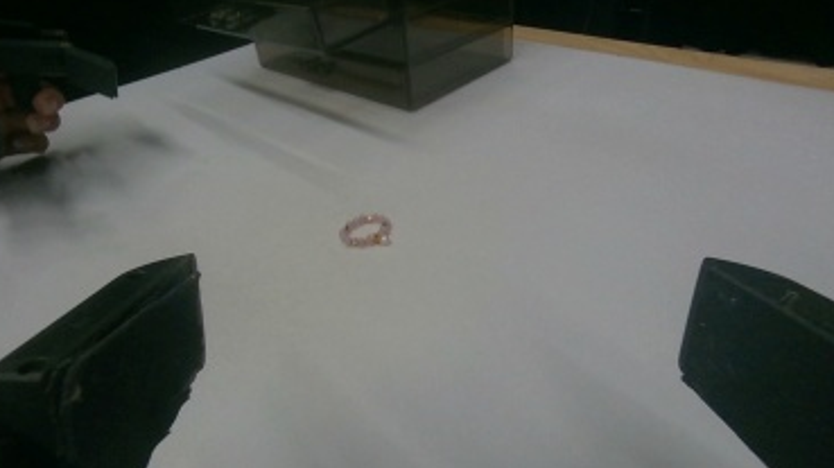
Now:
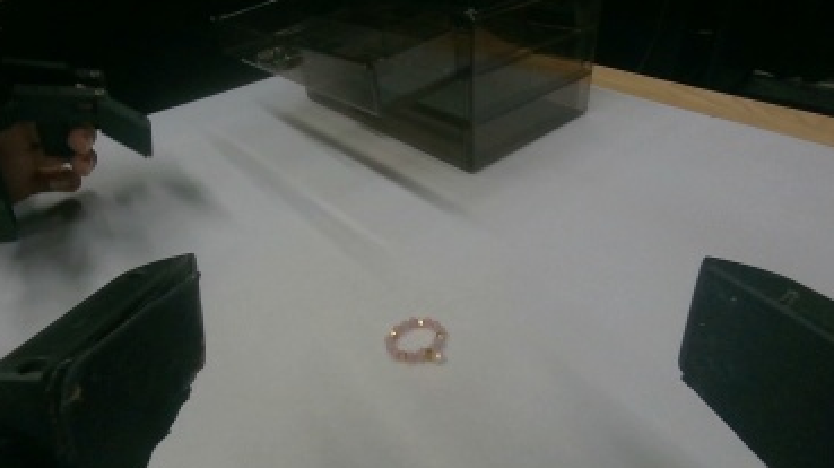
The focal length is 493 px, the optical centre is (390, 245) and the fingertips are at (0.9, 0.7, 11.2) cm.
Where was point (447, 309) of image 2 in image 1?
[392, 208]
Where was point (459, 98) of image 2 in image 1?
[395, 43]
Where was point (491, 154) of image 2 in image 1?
[428, 96]
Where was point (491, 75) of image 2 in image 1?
[422, 21]
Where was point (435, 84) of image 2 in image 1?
[372, 27]
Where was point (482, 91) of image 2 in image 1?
[415, 35]
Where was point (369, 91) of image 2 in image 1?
[312, 30]
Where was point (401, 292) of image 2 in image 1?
[352, 200]
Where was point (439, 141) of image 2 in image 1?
[381, 89]
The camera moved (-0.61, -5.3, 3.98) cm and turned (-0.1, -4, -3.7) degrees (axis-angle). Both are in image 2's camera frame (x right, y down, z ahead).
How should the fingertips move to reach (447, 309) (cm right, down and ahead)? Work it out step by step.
Match in image 1: (392, 208)
Lens distortion: small
Corrected for the turn = (392, 208) rotated by (0.1, 4, 3.7) degrees = (429, 208)
Shift in y = 208 - 309 = -101 px
Pixels from centre = 208 - 245 = -37 px
Depth = (focal length * move down - pixels from centre * move ahead) / shift = (493 * (-5.3) - (-37) * 3.98) / (-101) = (-2612.9 - (-147.26)) / (-101) = -2465.64 / (-101) = 24.4 cm
Right of the camera = (x - centre x) * depth / focal length = (447 - 390) * 24.4 / 493 = 2.8 cm
Down from the camera = (y - centre y) * depth / focal length = (309 - 245) * 24.4 / 493 = 3.2 cm
Offset = (right, down, depth) - fingertips = (2.8, 3.2, 24.4) - (0.9, 0.7, 11.2) = (1.9, 2.5, 13.2) cm
Between the fingers? no
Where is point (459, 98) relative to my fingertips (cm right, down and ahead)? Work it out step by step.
Match in image 1: (395, 43)
Lens distortion: small
Corrected for the turn = (395, 43) rotated by (0.1, 4, 3.7) degrees = (443, 43)
Shift in y = 43 - 98 = -55 px
Pixels from centre = 43 - 245 = -202 px
Depth = (focal length * move down - pixels from centre * move ahead) / shift = (493 * (-5.3) - (-202) * 3.98) / (-55) = (-2612.9 - (-803.96)) / (-55) = -1808.94 / (-55) = 32.9 cm
Right of the camera = (x - centre x) * depth / focal length = (459 - 390) * 32.9 / 493 = 4.6 cm
Down from the camera = (y - centre y) * depth / focal length = (98 - 245) * 32.9 / 493 = -9.8 cm
Offset = (right, down, depth) - fingertips = (4.6, -9.8, 32.9) - (0.9, 0.7, 11.2) = (3.7, -10.5, 21.7) cm
Between the fingers? no
